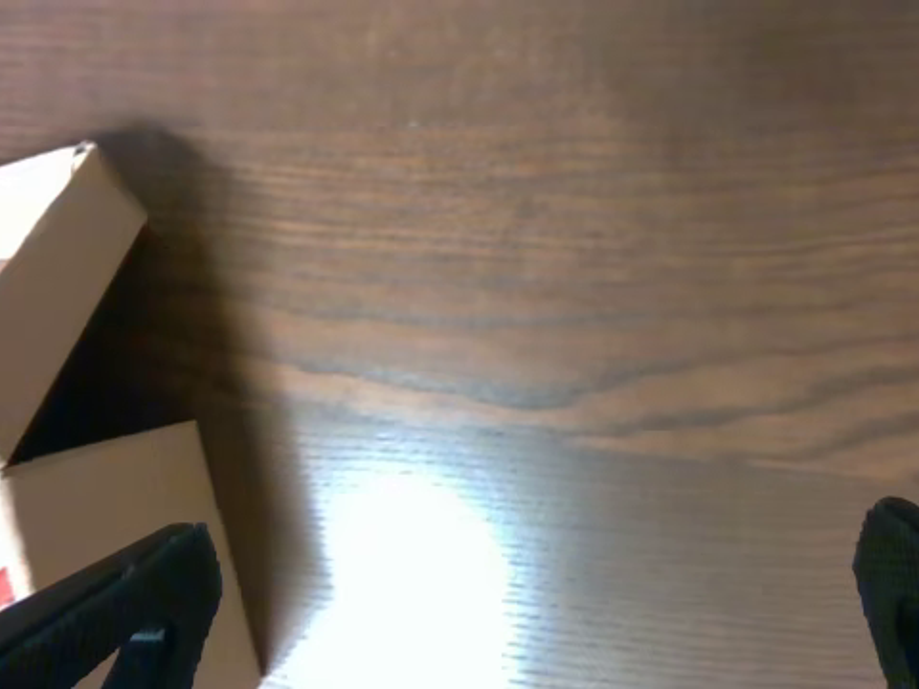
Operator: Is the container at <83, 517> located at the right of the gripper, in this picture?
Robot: no
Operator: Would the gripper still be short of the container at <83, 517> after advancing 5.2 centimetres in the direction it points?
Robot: yes
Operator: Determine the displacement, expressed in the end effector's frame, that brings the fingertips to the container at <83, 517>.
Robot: 15.8 centimetres left / 8.0 centimetres down / 10.4 centimetres forward
